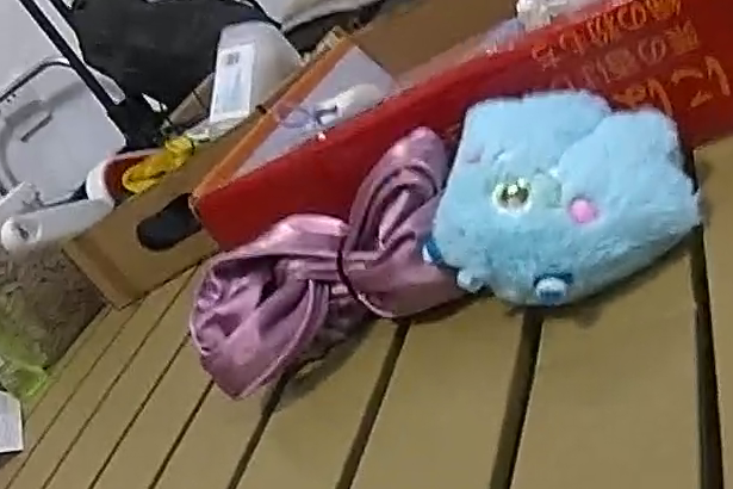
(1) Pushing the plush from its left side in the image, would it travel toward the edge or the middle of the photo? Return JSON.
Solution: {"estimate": "the edge"}
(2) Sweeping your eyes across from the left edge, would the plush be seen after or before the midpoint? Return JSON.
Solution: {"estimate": "after"}
